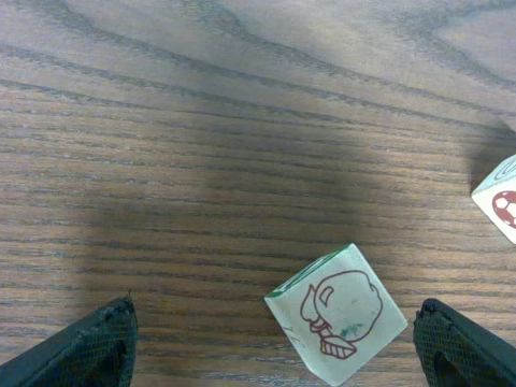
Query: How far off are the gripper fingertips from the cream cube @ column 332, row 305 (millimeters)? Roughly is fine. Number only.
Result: 20
